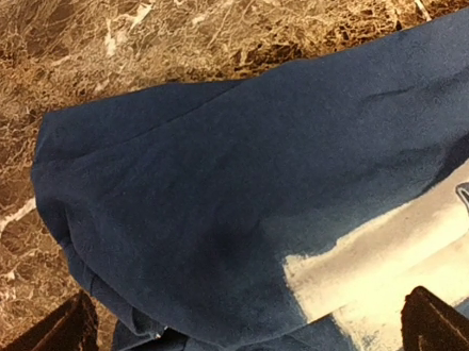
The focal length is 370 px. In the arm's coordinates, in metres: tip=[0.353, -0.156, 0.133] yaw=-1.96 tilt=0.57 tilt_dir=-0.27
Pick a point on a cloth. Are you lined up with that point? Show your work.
Cloth: pixel (255, 221)
Spot straight below the gripper: (261, 262)
Error right in the image: about -0.003 m
Error up in the image: about 0.018 m
Image right, in the arm's axes = (cos(yaw), sin(yaw)) = (cos(-1.96), sin(-1.96)) = (-0.379, -0.925)
Image up, in the arm's axes = (-sin(yaw), cos(yaw)) = (0.925, -0.379)
Move = error right * image right + error up * image up = -0.003 * (-0.379, -0.925) + 0.018 * (0.925, -0.379) = (0.018, -0.004) m
Goal = tip + move = (0.353, -0.156) + (0.018, -0.004) = (0.371, -0.160) m
Length of the move = sqrt(0.018^2 + (-0.004)^2) = 0.018 m
Lined up (within 0.02 m)? 0.018 < 0.02, so yes
